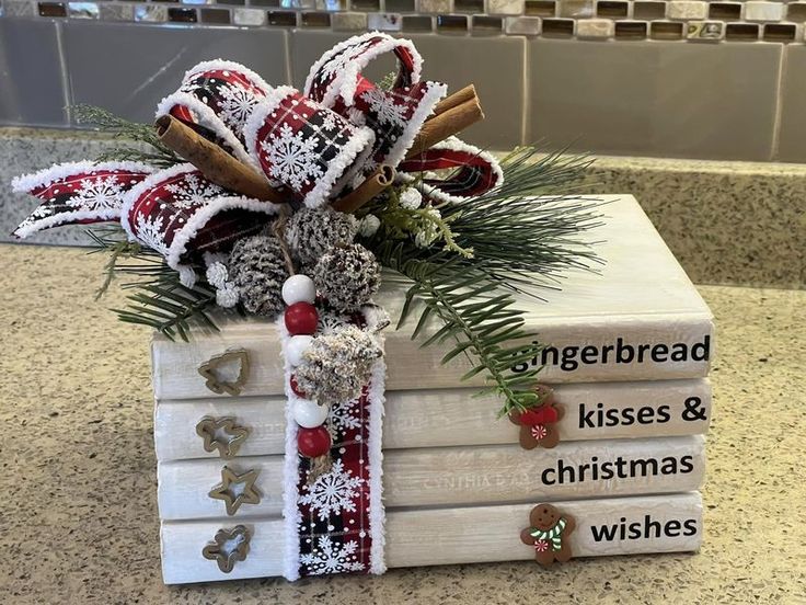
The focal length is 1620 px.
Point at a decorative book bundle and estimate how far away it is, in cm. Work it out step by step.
Pixel: (409, 395)
Edge pixels: (31, 175), (699, 482)
Size in the image = sqrt((699 - 31)^2 + (482 - 175)^2) = 735 px
Physical size: about 31.8 cm
Depth = focal length * physical size / size in the image = 1620 * 31.8 / 735 = 70.1 cm
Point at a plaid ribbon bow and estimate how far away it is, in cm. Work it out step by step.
Pixel: (273, 147)
Edge pixels: (16, 229), (444, 94)
Size in the image = sqrt((444 - 16)^2 + (229 - 94)^2) = 449 px
Physical size: about 19.3 cm
Depth = focal length * physical size / size in the image = 1620 * 19.3 / 449 = 69.6 cm
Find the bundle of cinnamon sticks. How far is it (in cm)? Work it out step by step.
Pixel: (348, 203)
Edge pixels: (164, 144), (483, 117)
Size in the image = sqrt((483 - 164)^2 + (144 - 117)^2) = 320 px
Physical size: about 13.7 cm
Depth = focal length * physical size / size in the image = 1620 * 13.7 / 320 = 69.4 cm
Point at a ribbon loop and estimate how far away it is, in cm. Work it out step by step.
Pixel: (188, 215)
Edge pixels: (122, 212), (275, 213)
Size in the image = sqrt((275 - 122)^2 + (213 - 212)^2) = 153 px
Physical size: about 6.6 cm
Depth = focal length * physical size / size in the image = 1620 * 6.6 / 153 = 69.9 cm
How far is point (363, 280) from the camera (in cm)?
67.7
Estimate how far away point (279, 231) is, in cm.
69.8
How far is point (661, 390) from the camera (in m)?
0.704
